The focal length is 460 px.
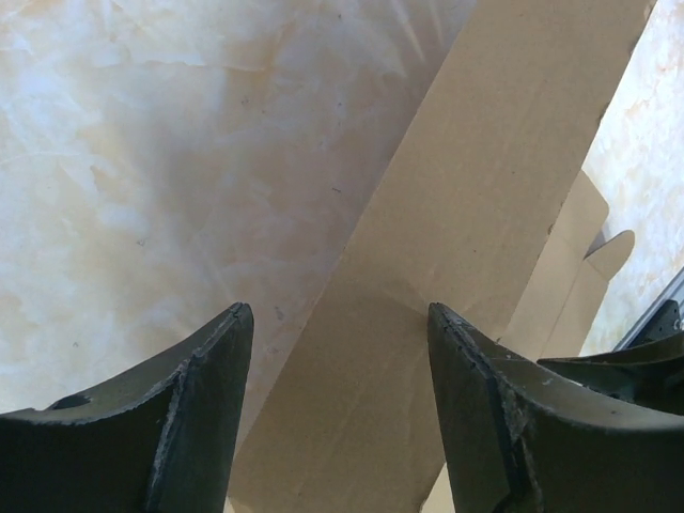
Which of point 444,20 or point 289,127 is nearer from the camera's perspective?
point 289,127

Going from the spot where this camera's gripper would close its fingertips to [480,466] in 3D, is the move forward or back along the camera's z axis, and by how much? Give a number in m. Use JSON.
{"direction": "back", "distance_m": 0.055}

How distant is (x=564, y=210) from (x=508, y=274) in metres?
0.328

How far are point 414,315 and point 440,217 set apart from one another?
35 mm

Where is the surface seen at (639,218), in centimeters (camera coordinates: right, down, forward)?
(34.8, -4.4, 53.8)

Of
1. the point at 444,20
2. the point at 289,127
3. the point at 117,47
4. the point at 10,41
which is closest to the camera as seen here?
the point at 10,41

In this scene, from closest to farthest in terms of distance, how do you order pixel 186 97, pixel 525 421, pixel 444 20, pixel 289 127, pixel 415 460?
pixel 525 421 < pixel 415 460 < pixel 186 97 < pixel 289 127 < pixel 444 20

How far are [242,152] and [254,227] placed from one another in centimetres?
4.6

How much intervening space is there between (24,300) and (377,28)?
26.7 cm

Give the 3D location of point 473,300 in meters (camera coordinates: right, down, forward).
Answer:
(0.046, 0.015, 0.161)

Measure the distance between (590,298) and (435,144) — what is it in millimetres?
425

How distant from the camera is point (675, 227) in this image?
597 mm

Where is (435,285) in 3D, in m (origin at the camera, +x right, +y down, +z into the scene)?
(0.032, 0.010, 0.159)

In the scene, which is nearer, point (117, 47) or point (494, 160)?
point (494, 160)

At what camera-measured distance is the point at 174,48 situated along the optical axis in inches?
9.70

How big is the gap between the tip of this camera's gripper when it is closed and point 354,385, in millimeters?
24

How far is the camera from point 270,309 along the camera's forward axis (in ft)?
0.990

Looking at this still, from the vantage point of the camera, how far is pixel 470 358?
101mm

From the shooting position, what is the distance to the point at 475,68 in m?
0.167

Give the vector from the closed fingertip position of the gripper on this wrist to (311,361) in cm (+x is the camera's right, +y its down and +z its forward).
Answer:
(-0.9, 1.5, 0.1)

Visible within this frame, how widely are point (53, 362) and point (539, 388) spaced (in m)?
0.246

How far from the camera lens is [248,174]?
0.279 metres

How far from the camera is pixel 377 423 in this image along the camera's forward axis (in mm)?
154

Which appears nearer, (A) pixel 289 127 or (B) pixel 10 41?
(B) pixel 10 41

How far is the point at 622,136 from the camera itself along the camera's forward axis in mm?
489

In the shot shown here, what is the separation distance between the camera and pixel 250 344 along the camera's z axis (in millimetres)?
146

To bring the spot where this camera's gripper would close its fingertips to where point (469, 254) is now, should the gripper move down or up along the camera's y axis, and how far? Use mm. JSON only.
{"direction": "up", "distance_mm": 20}
